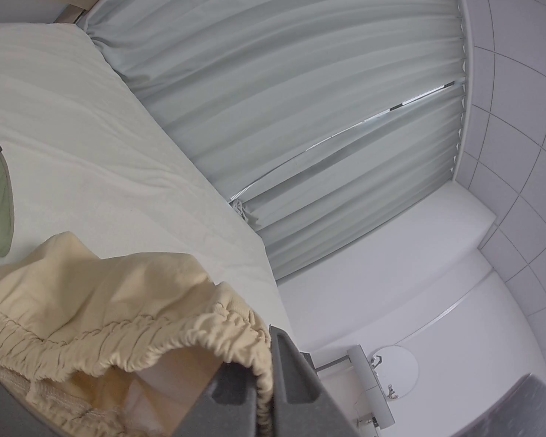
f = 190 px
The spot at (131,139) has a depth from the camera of 0.57 m.
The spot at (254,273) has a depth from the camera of 1.09 m.
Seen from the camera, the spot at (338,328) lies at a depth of 1.99 m.
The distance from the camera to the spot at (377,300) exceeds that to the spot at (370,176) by 0.37 m.
